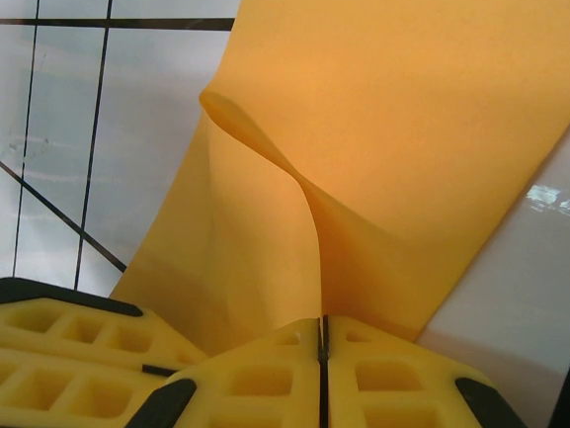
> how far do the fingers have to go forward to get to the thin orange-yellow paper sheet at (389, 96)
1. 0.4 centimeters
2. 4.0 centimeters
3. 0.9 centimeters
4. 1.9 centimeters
4
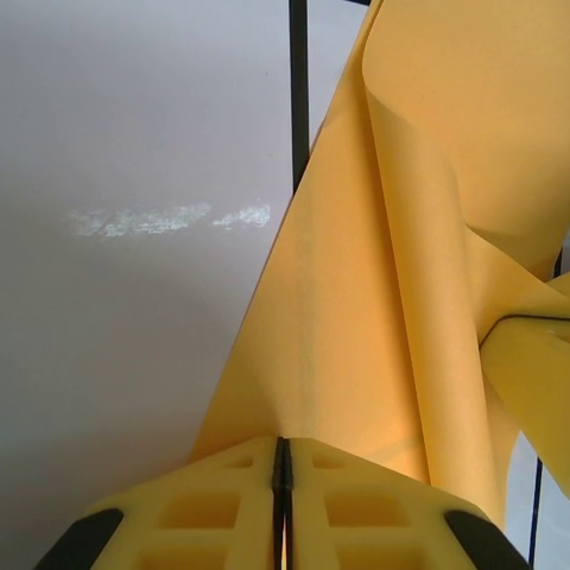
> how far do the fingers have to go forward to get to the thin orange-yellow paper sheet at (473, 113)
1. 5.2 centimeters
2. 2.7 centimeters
1
